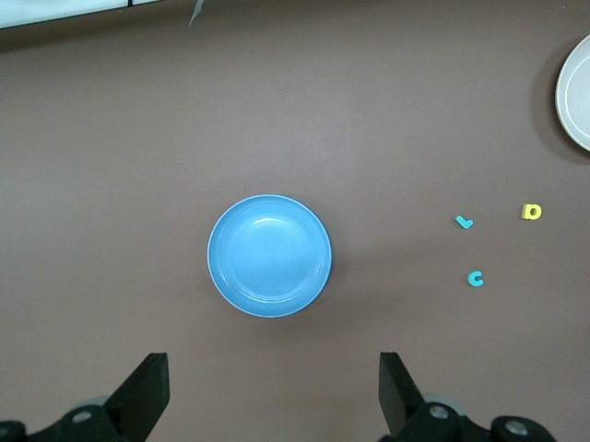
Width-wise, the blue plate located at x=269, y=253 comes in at 0.196 metres.
